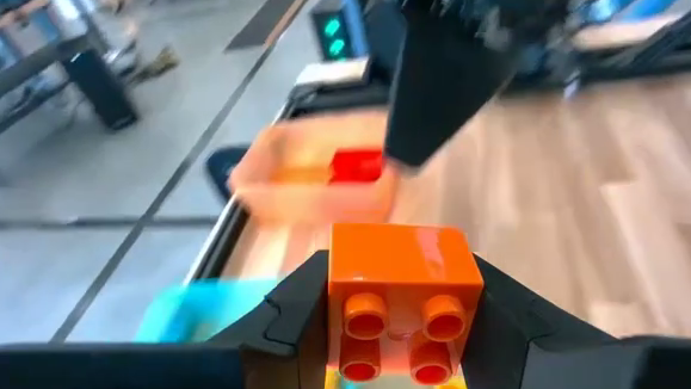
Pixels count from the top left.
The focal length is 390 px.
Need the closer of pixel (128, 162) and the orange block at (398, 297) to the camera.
The nearer one is the orange block at (398, 297).

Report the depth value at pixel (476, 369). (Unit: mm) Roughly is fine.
78 mm, roughly.

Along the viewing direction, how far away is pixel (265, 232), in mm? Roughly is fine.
About 473 mm.

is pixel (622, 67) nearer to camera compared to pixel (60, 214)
yes

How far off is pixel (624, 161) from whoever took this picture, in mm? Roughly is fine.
It's 414 mm away.

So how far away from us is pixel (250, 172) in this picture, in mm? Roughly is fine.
Roughly 468 mm.

